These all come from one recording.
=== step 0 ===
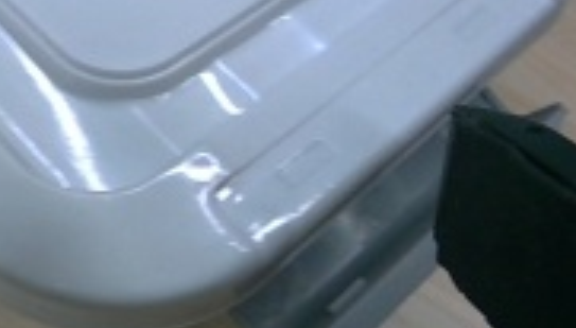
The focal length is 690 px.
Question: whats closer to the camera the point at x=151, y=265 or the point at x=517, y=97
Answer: the point at x=151, y=265

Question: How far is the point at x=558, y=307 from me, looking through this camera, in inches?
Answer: 3.3 in

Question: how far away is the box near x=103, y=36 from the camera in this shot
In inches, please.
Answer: 5.5 in

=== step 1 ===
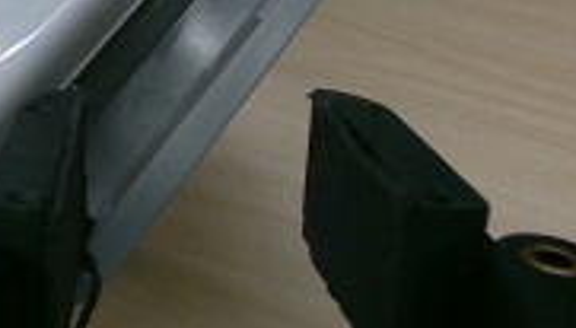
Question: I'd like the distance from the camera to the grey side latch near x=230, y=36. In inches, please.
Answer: 4.8 in

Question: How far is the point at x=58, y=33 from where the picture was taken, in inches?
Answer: 3.4 in

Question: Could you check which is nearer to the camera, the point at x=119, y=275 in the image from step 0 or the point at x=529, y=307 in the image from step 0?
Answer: the point at x=529, y=307 in the image from step 0

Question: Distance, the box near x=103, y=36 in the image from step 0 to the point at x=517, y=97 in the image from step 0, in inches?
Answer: 8.9 in

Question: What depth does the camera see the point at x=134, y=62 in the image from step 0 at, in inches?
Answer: 5.4 in

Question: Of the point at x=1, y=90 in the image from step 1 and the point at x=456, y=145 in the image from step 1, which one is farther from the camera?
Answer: the point at x=456, y=145 in the image from step 1

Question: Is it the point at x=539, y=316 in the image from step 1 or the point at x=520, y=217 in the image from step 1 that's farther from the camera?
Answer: the point at x=520, y=217 in the image from step 1

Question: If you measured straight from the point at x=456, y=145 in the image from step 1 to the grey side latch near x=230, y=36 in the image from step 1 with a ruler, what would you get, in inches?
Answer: 5.2 in

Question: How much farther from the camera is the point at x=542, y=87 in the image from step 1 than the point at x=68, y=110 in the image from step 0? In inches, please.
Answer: 4.4 in

